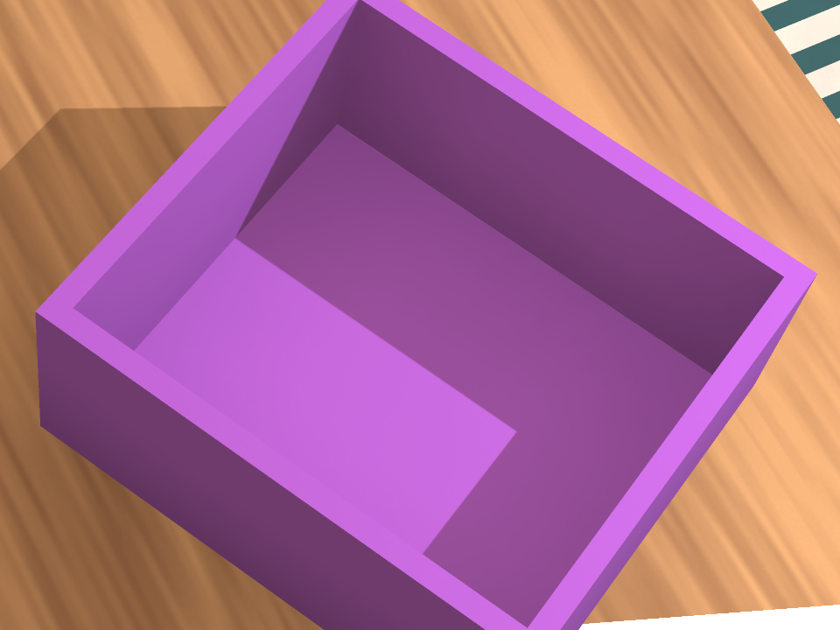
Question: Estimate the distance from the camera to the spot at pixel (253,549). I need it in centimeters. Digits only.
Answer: 53.5

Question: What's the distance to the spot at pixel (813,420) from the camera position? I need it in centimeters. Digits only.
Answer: 58.9

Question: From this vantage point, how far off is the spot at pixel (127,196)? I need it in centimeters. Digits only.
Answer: 59.5

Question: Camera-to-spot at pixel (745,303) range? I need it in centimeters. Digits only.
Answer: 55.5

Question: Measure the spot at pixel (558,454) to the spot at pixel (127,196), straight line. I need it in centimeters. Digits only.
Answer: 12.9

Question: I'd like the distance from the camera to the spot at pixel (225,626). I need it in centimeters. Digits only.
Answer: 54.4

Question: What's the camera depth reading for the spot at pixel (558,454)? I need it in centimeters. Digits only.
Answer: 57.2

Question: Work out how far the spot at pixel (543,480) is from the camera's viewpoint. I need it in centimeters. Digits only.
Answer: 56.8

